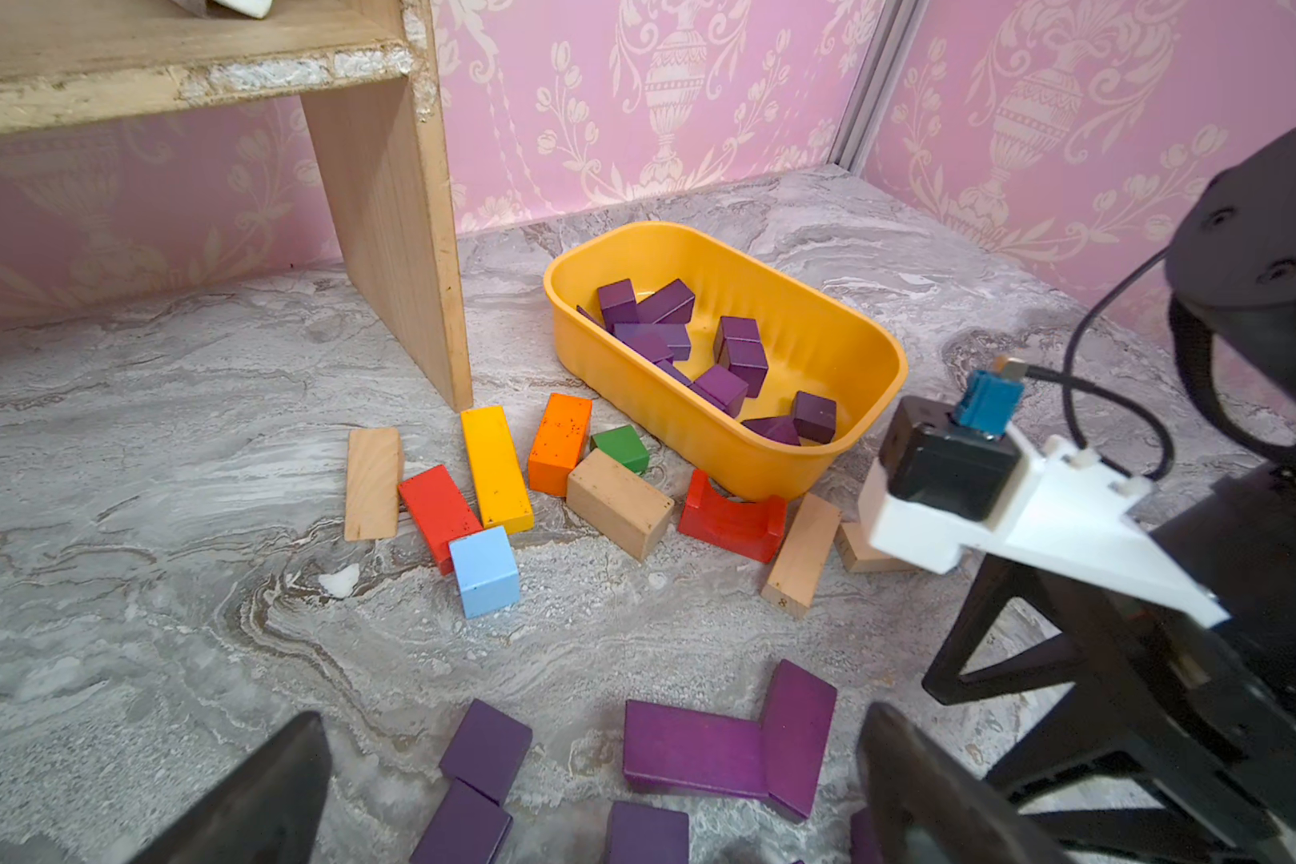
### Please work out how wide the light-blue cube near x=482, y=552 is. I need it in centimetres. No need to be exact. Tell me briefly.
Close to 3 centimeters.

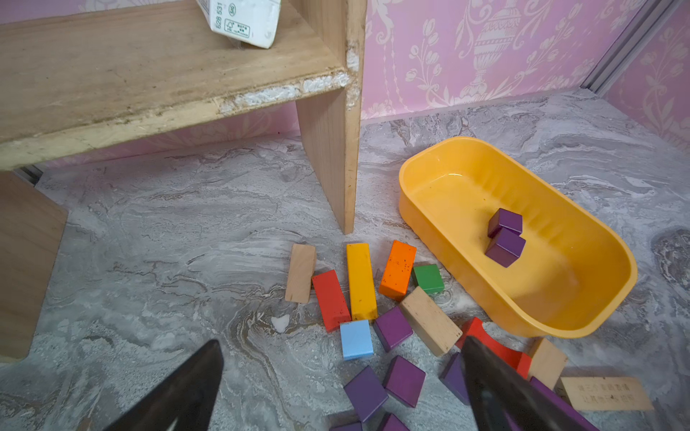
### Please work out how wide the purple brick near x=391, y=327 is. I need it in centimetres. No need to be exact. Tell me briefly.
Close to 3 centimeters.

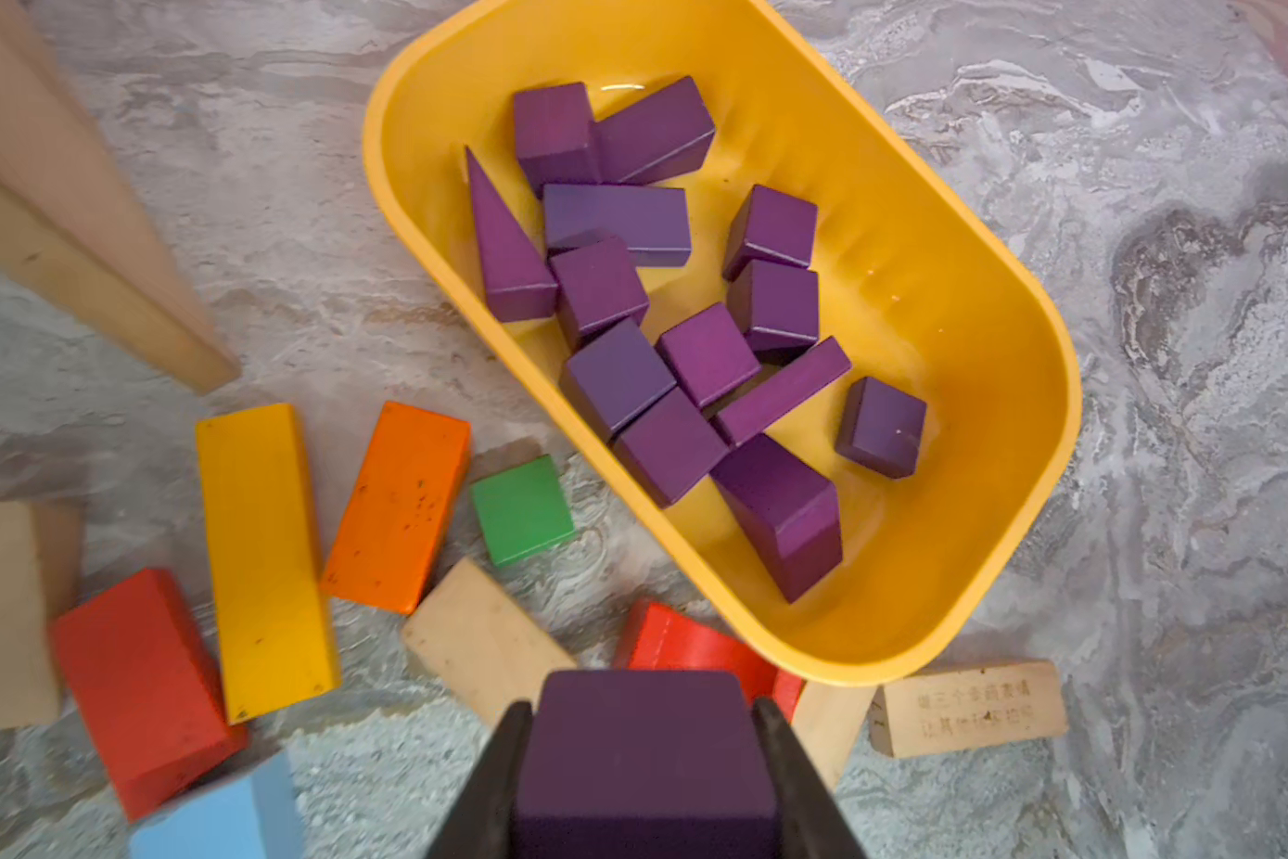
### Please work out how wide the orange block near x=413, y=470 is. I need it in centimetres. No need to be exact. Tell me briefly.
Close to 3 centimeters.

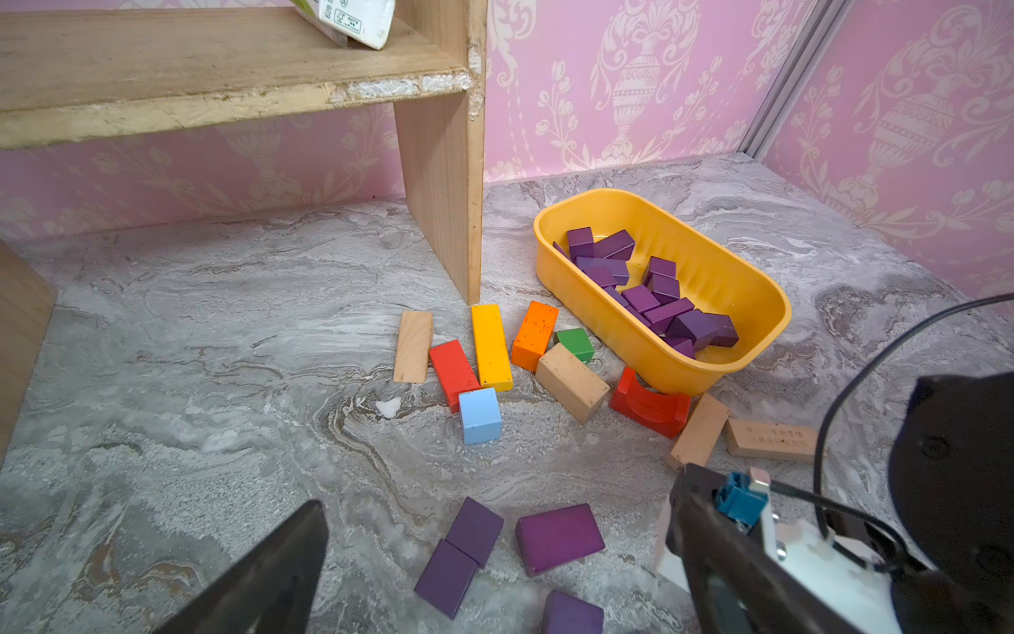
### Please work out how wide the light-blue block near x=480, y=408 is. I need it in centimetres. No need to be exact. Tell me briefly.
Close to 3 centimeters.

